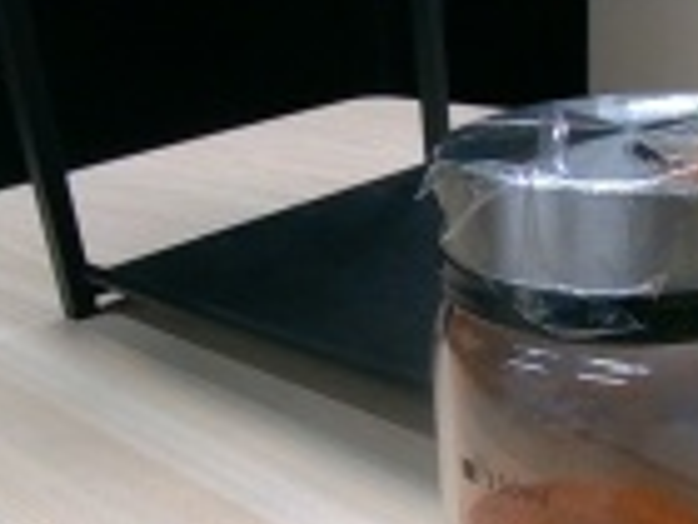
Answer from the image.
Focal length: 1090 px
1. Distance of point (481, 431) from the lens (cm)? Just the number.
17.0
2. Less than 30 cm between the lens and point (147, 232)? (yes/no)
no
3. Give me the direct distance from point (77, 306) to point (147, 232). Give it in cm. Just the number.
10.9
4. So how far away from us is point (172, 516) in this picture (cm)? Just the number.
29.5
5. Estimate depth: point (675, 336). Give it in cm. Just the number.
15.6
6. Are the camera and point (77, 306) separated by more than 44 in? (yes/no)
no
